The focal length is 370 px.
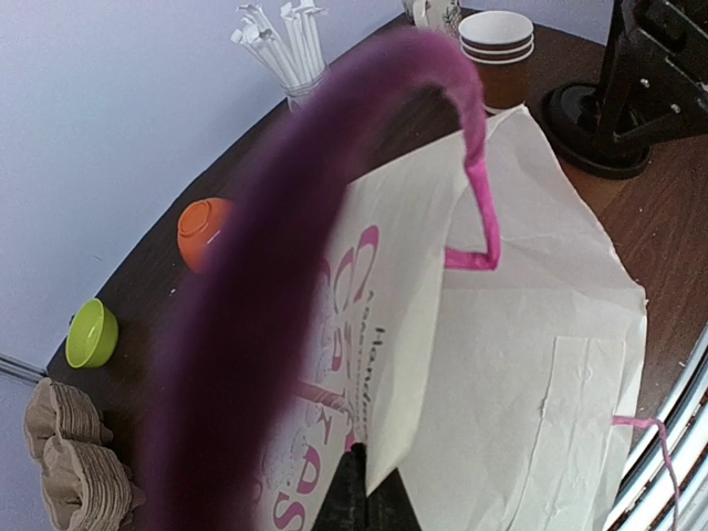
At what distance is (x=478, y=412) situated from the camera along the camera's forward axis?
18.1 centimetres

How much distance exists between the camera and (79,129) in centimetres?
42.1

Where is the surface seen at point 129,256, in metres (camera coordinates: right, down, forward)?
(-0.418, -0.036, 0.572)

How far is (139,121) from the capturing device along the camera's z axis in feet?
1.584

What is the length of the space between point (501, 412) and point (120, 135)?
620 millimetres

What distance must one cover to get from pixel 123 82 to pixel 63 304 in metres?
0.420

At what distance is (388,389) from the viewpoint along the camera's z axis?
7.8 centimetres

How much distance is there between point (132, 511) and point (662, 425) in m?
0.590

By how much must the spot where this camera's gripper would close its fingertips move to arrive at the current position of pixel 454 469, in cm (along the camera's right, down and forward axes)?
(4.6, 4.9, 8.1)

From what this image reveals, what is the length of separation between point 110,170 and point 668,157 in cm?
79.8

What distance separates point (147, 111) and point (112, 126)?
6.3 cm

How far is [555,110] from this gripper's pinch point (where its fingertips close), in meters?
0.234

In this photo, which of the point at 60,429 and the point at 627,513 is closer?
the point at 627,513

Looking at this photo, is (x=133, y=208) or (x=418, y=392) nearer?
(x=418, y=392)

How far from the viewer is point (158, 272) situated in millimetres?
520

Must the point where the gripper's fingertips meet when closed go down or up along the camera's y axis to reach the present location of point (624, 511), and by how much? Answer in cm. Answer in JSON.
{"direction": "down", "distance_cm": 14.0}

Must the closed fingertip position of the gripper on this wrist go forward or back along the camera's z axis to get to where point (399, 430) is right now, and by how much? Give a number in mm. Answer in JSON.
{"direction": "back", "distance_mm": 20}

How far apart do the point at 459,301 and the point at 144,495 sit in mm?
452

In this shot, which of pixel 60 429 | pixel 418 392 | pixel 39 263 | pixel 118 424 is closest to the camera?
pixel 418 392

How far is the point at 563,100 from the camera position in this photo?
208 millimetres

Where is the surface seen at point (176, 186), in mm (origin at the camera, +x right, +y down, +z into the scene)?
(-334, -159, 590)

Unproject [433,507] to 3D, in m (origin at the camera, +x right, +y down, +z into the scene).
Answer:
(0.037, 0.123, 0.170)

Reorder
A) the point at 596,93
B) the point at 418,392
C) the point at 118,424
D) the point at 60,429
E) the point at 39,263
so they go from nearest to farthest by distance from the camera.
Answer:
the point at 418,392
the point at 596,93
the point at 60,429
the point at 118,424
the point at 39,263

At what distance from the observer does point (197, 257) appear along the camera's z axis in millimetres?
454

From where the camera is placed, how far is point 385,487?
2.82 inches

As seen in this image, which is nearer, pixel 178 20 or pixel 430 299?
pixel 430 299

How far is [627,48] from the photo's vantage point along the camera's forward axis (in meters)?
0.119
